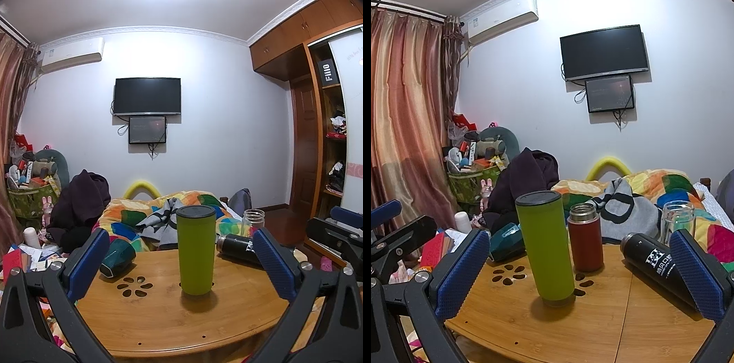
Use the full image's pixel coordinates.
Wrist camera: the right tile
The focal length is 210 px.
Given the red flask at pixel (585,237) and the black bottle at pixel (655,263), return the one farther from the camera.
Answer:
The red flask
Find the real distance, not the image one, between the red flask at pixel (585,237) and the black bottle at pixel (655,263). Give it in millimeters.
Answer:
133 millimeters
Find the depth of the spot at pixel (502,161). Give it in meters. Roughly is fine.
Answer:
2.01 meters
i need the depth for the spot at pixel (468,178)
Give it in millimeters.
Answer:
1930 millimeters
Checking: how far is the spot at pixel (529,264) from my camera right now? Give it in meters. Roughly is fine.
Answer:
0.45 meters
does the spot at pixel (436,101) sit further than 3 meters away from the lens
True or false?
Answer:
False
